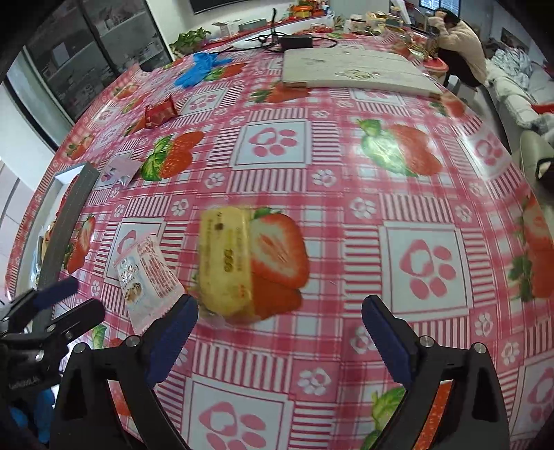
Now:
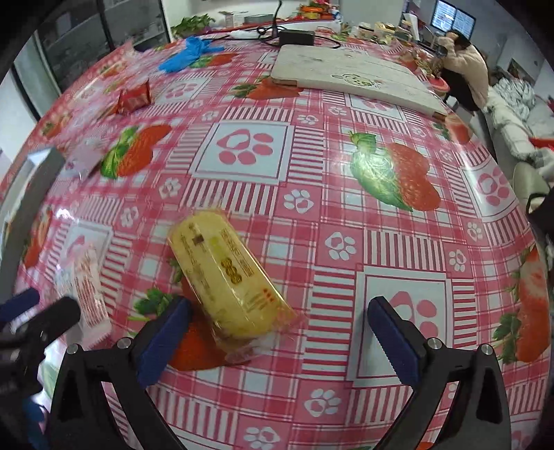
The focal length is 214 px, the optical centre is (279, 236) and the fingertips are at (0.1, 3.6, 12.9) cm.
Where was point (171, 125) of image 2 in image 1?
[203, 131]
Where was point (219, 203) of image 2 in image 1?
[260, 186]
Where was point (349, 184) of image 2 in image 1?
[363, 161]
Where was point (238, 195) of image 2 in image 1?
[275, 178]
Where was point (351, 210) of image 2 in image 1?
[367, 181]
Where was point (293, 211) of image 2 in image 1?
[321, 185]
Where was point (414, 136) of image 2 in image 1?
[413, 116]
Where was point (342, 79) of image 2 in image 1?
[344, 76]
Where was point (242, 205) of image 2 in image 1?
[279, 185]
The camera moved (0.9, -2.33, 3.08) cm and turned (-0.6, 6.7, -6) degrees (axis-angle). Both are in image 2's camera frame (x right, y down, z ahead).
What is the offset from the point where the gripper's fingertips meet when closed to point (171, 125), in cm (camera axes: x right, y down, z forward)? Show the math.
Same point in image 1: (203, 131)
Lens distortion: too large to triangulate
Estimated depth ≈ 17.9 cm
Right of the camera ≈ -11.2 cm
Down from the camera ≈ -11.6 cm
From the fingertips = (right, down, depth) - fingertips = (-11.2, -11.6, 17.9) - (0.1, 3.6, 12.9) = (-11.3, -15.2, 5.0) cm
Between the fingers? no
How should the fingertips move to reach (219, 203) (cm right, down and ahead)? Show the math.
Same point in image 1: (260, 186)
Lens distortion: small
Without the rotation = (260, 186) rotated by (0.6, -6.7, 6) degrees = (240, 180)
Shift in y = 180 - 203 = -23 px
Pixels from centre = 180 - 236 = -56 px
Depth = (focal length · move down - pixels from centre · move ahead) / shift = (214 · (-2.33) - (-56) · 3.08) / (-23) = (-498.62 - (-172.48)) / (-23) = -326.14 / (-23) = 14.2 cm
Right of the camera ≈ -4.1 cm
Down from the camera ≈ -2.3 cm
From the fingertips = (right, down, depth) - fingertips = (-4.1, -2.3, 14.2) - (0.1, 3.6, 12.9) = (-4.2, -5.9, 1.3) cm
Between the fingers? no
